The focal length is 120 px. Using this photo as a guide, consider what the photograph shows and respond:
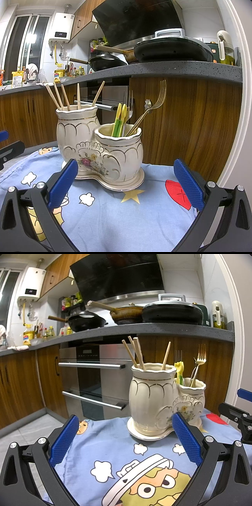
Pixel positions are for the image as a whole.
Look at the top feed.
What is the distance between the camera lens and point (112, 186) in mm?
193

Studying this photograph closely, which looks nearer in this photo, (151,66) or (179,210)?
(179,210)

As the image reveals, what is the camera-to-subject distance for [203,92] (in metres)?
0.286

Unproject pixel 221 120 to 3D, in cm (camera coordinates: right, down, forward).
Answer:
(27.1, -1.8, 25.9)

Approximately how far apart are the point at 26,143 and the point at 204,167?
156.0cm

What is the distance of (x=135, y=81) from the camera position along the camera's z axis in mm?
469

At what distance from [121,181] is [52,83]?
4.357 feet

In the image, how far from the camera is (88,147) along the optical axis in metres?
0.191

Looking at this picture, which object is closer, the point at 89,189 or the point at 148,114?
the point at 89,189

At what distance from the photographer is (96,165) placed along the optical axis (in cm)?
19.4

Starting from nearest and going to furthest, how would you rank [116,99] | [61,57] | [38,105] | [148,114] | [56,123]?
1. [148,114]
2. [116,99]
3. [38,105]
4. [56,123]
5. [61,57]

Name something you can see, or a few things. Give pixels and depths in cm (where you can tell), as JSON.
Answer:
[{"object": "cream double-pot utensil holder", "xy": [98, 147], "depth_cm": 18.4}, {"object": "steel fork", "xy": [130, 108]}, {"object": "blue cartoon cloth", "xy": [122, 213], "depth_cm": 15.9}]

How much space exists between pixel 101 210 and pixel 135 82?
450 millimetres

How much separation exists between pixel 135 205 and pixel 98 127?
15.5 cm

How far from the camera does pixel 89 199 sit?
0.597 ft

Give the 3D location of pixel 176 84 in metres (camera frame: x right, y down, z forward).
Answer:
(0.163, -0.135, 0.344)

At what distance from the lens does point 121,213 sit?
0.521 ft

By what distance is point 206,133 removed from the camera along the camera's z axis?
30.0 centimetres
